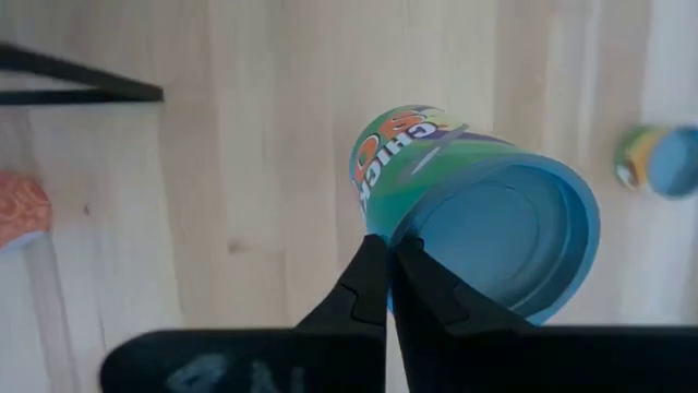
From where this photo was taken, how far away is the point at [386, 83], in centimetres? 29.4
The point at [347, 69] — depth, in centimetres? 28.9
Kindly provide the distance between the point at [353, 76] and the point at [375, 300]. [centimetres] 25.4
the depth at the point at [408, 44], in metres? 0.291
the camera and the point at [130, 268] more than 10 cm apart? yes
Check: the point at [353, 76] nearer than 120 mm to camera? no
